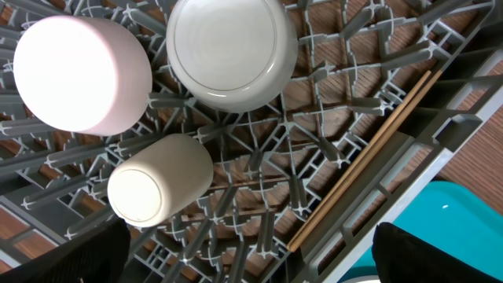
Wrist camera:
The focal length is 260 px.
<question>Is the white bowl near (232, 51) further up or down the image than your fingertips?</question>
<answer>The white bowl near (232, 51) is further up in the image.</answer>
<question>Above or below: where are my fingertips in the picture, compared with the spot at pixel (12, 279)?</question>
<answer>The fingertips appear above the spot at pixel (12, 279) in the picture.</answer>
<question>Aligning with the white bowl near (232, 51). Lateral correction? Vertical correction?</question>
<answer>The move is 15 millimeters to the left and 48 millimeters up.</answer>
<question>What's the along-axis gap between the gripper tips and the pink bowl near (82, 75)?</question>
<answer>Looks like 149 millimeters.</answer>
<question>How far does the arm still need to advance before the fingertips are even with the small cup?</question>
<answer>92 millimeters or so.</answer>
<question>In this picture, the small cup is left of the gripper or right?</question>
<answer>Left!</answer>
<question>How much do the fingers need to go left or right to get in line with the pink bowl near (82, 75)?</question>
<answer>Something like 145 millimeters to the left.</answer>
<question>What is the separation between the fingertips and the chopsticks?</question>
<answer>Estimated at 220 millimeters.</answer>
